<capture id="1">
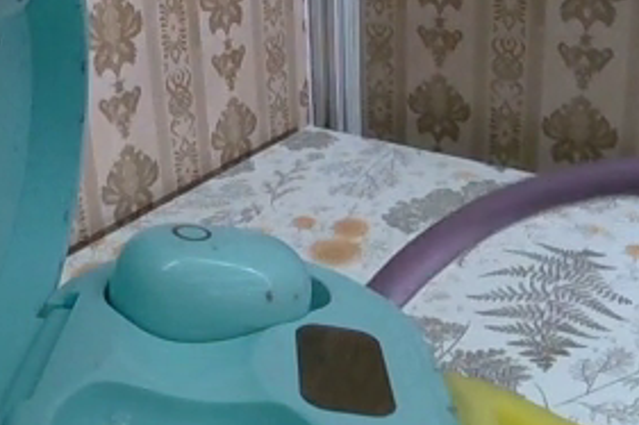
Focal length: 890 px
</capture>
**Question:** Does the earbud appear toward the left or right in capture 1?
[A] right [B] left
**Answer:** [B] left

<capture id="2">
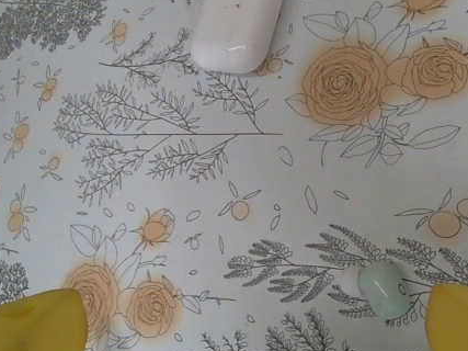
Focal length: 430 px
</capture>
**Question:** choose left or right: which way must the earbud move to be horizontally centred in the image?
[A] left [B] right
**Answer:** [A] left

